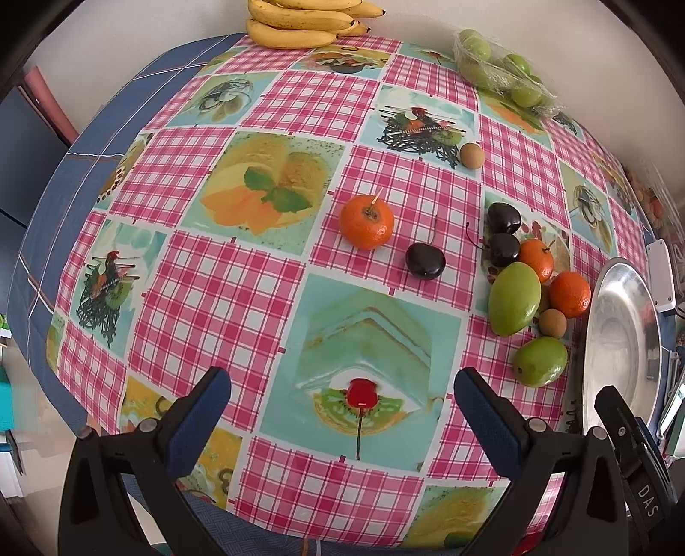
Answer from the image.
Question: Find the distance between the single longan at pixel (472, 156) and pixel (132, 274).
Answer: about 32 cm

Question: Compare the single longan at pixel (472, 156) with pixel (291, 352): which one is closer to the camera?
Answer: pixel (291, 352)

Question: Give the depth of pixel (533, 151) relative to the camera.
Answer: about 22 cm

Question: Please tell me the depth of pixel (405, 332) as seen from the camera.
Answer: about 17 cm

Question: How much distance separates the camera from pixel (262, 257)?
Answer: about 18 cm

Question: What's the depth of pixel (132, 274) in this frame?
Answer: about 18 cm

